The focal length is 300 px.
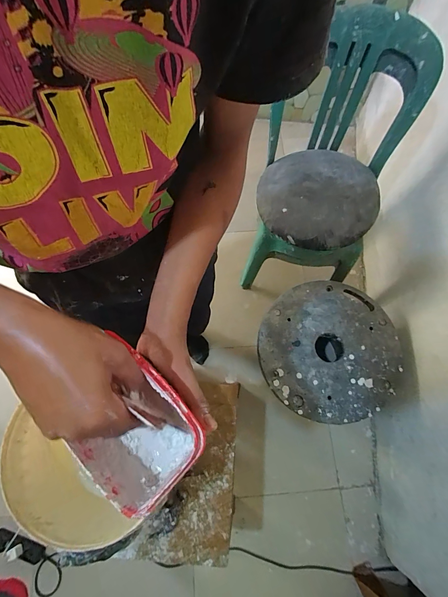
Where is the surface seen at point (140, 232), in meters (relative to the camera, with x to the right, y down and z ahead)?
(-0.106, -0.084, 0.381)

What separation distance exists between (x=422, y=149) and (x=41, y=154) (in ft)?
4.29

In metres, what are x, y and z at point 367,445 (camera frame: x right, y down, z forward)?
(0.610, 0.625, 1.271)

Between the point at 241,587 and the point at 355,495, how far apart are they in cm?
56.8

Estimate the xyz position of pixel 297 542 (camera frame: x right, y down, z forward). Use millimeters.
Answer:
(283, 943, 1157)

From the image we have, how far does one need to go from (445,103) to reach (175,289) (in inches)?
47.20

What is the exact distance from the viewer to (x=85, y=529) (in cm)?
53.5

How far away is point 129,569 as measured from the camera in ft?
3.81

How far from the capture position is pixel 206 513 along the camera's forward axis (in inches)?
31.49

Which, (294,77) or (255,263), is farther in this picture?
(255,263)

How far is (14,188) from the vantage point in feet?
0.71

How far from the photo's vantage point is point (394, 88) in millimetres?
1343

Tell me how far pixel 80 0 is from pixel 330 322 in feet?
3.52

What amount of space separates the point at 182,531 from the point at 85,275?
2.467ft

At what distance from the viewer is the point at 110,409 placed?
0.23 m

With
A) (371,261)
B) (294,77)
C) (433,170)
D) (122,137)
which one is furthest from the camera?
(371,261)

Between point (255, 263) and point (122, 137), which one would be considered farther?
point (255, 263)

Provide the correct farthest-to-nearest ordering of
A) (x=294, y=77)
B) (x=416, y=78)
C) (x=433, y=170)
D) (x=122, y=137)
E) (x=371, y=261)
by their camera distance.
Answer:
(x=371, y=261), (x=433, y=170), (x=416, y=78), (x=294, y=77), (x=122, y=137)

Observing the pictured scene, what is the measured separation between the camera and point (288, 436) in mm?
1322

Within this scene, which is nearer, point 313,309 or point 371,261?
point 313,309

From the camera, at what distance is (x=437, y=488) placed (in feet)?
2.99

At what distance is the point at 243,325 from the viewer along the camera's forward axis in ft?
4.76

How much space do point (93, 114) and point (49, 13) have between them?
5.4 cm
